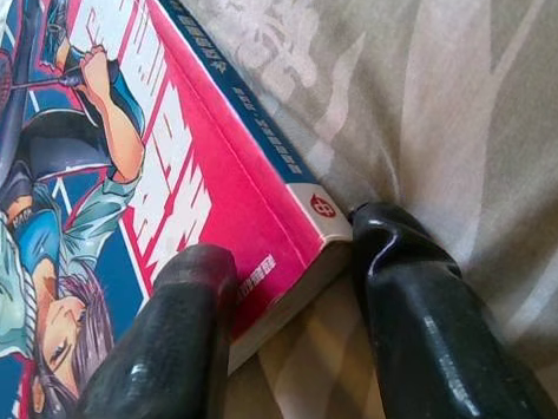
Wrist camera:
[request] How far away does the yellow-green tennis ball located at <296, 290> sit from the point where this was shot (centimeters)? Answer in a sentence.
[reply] I don't see the yellow-green tennis ball anywhere in the frame.
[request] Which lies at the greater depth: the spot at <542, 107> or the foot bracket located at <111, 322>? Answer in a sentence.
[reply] This image doesn't seem to have a foot bracket in it.
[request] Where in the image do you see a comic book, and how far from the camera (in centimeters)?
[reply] <92, 187>, 15.1 cm
